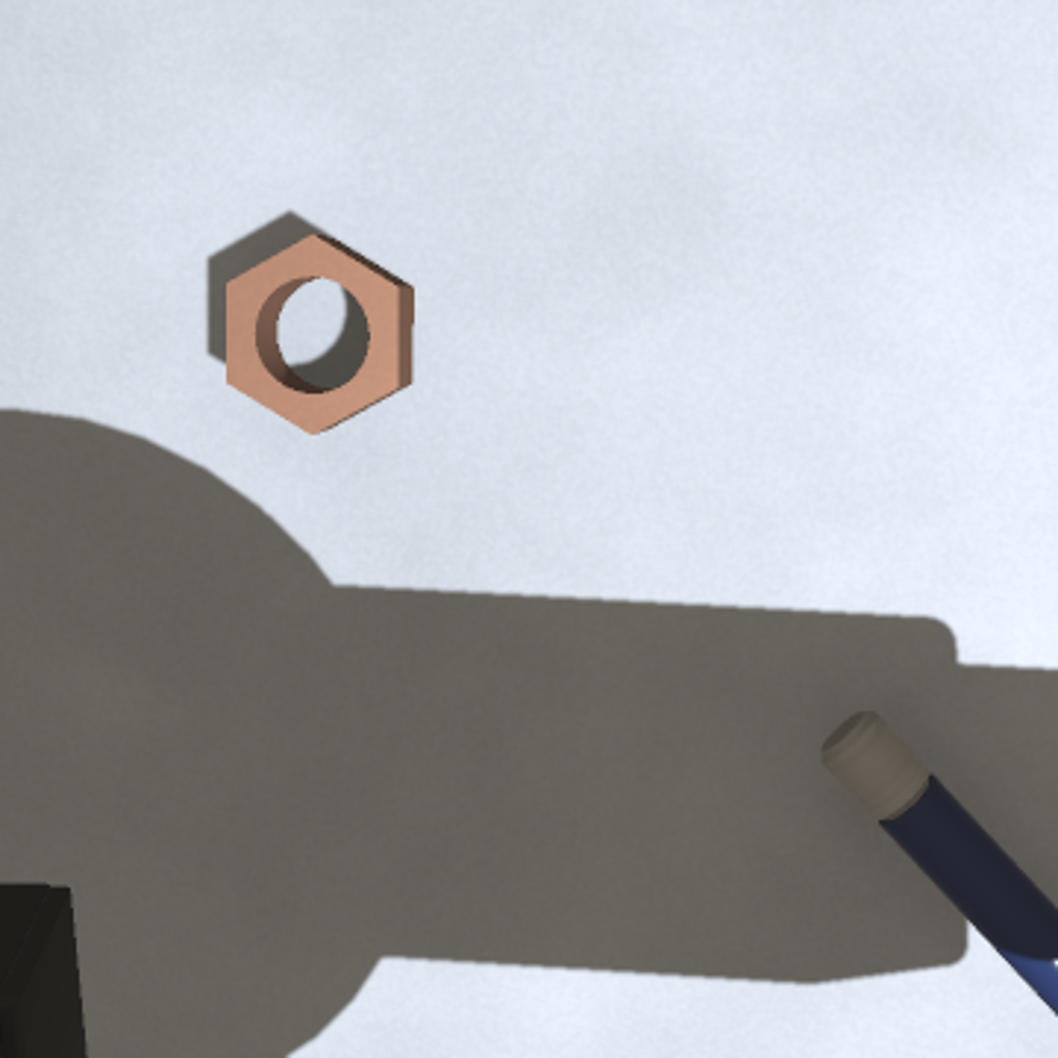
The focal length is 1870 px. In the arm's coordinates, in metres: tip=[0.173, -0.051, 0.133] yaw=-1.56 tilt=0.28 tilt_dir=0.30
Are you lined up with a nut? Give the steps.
Nut: pixel (263, 342)
Spot straight below the gripper: (688, 837)
Gap right in the picture ≈ -0.049 m
Gap up in the picture ≈ 0.058 m
Picture right, in the arm's axes = (cos(yaw), sin(yaw)) = (cos(-1.56), sin(-1.56)) = (0.011, -1.000)
Picture up, in the arm's axes = (-sin(yaw), cos(yaw)) = (1.000, 0.011)
Move = gap right × picture right + gap up × picture up = -0.049 × (0.011, -1.000) + 0.058 × (1.000, 0.011) = (0.057, 0.050) m
New position = tip + move = (0.173, -0.051) + (0.057, 0.050) = (0.230, -0.001) m
Length of the move = √(0.057² + 0.050²) = 0.076 m
Lined up (within 0.02 m)? 0.076 ≥ 0.02, so no
